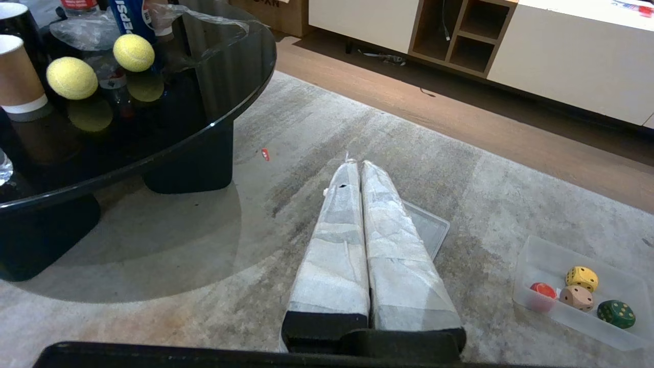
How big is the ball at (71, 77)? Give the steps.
Real span ≈ 6.5 cm
Endpoints: (62, 96), (81, 60)
Span in pixels = √((81 - 62)² + (96 - 60)²) = 41 px
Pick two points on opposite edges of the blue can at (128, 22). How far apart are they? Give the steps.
Real span ≈ 6.3 cm
Endpoints: (118, 26), (149, 15)
Span in pixels = √((149 - 118)² + (26 - 15)²) = 33 px
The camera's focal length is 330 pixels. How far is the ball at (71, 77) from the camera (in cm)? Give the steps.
Distance from the camera = focal length × real span / span in pixels = 330 × 6.5 / 41 = 52.3 cm
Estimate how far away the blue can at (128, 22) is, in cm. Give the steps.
Distance from the camera = focal length × real span / span in pixels = 330 × 6.3 / 33 = 63.0 cm
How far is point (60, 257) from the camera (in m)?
0.812
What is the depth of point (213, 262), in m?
0.830
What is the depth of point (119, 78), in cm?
59.8
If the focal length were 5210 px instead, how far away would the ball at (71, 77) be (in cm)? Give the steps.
Distance from the camera = focal length × real span / span in pixels = 5210 × 6.5 / 41 = 826.0 cm
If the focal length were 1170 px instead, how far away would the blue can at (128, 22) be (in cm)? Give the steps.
Distance from the camera = focal length × real span / span in pixels = 1170 × 6.3 / 33 = 223.4 cm
